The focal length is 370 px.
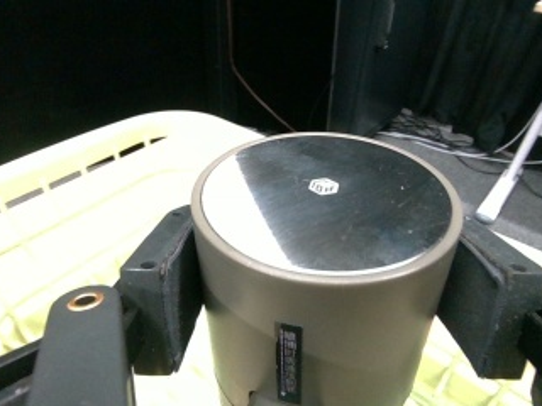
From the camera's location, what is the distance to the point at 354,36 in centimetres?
129.9

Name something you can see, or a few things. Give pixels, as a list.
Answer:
- dark metal cylinder [331,254]

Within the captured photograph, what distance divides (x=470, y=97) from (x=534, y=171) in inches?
18.27

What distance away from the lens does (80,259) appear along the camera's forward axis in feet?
0.978

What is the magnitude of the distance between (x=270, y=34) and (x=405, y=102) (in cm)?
88.9

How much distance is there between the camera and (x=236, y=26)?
136.9cm

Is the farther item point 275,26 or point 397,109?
point 397,109

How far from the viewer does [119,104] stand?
128.0cm

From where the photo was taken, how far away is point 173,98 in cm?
141.5

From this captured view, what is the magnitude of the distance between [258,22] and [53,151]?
130.7 centimetres

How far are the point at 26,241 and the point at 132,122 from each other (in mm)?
116

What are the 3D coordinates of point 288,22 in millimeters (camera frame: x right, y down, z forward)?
(69, -688, 1398)

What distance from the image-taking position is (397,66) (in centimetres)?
161.8

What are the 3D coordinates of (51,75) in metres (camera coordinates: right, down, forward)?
(-0.644, -0.377, 1.096)

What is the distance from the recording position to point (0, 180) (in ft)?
0.778

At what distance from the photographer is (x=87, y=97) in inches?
47.03

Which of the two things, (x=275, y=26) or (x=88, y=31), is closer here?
(x=88, y=31)

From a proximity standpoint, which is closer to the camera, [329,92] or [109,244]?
[109,244]
